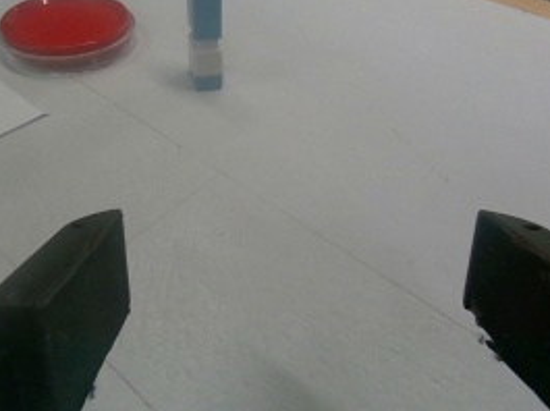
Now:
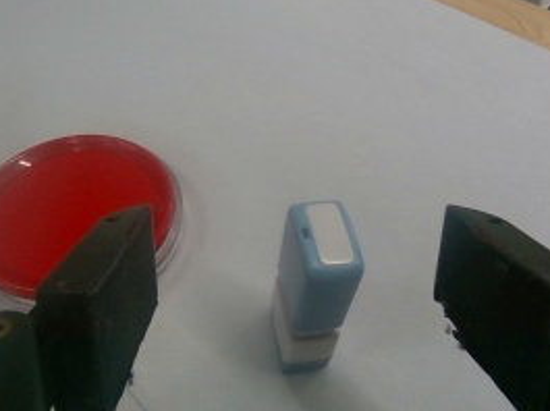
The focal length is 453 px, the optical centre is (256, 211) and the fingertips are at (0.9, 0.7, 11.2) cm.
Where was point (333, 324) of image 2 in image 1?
[214, 32]
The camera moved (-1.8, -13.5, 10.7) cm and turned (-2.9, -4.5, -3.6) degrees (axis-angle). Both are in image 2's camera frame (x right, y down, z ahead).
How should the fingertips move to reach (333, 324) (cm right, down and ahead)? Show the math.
In image 1: (214, 32)
Lens distortion: small
With the camera's turn undone = (214, 32) rotated by (2.9, 4.5, 3.6) degrees = (261, 4)
Parallax in y = 4 - 324 = -320 px
Pixels from centre = 4 - 211 = -207 px
Depth = (focal length × move down - pixels from centre × move ahead) / parallax = (453 × (-13.5) - (-207) × 10.7) / (-320) = (-6115.5 - (-2214.9)) / (-320) = -3900.6 / (-320) = 12.2 cm
Right of the camera = (x - centre x) × depth / focal length = (333 - 256) × 12.2 / 453 = 2.1 cm
Down from the camera = (y - centre y) × depth / focal length = (324 - 211) × 12.2 / 453 = 3.0 cm
Offset = (right, down, depth) - fingertips = (2.1, 3.0, 12.2) - (0.9, 0.7, 11.2) = (1.2, 2.3, 1.0) cm
Would the fingertips close on that exact spot? no
